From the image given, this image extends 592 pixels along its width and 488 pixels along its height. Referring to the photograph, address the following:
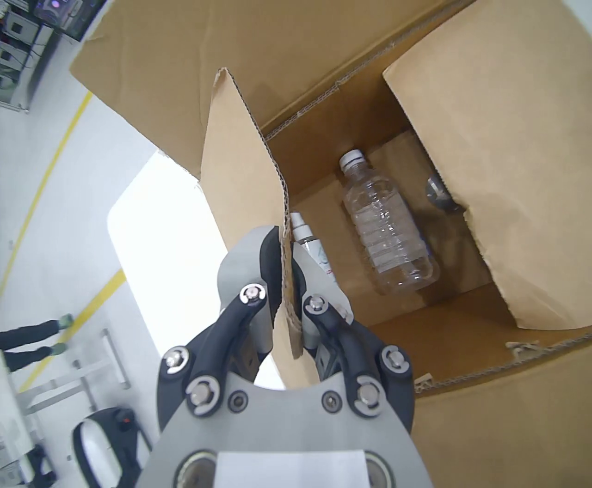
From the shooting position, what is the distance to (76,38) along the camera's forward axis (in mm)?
1638

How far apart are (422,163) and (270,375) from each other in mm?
388

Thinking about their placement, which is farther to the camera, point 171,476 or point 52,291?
point 52,291

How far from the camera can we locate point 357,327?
0.082 meters

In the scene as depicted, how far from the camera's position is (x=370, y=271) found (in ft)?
0.973

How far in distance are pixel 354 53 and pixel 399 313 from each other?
0.931 ft

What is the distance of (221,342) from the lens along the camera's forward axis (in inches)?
2.88

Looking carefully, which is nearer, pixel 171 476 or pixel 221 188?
pixel 171 476

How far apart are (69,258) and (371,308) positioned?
2.458m

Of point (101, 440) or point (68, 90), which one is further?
point (68, 90)

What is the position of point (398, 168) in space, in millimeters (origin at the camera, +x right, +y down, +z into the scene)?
(144, -102, 286)

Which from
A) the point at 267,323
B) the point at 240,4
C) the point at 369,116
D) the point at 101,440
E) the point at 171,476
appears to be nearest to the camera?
the point at 171,476

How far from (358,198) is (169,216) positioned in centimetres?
34.5

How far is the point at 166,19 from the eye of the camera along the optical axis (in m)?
0.122

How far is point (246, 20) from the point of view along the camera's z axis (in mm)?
136

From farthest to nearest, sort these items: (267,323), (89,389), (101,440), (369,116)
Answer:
(89,389), (101,440), (369,116), (267,323)

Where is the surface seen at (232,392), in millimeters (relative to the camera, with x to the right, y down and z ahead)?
(-16, 41, 61)

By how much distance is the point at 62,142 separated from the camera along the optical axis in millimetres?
1778

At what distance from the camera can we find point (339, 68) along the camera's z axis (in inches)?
6.98

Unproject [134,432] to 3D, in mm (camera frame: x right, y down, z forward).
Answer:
(-1087, 1313, 1444)

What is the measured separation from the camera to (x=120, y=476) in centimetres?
121.7

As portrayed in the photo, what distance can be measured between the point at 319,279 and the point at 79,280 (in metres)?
2.388

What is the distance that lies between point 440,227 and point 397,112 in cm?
14.6
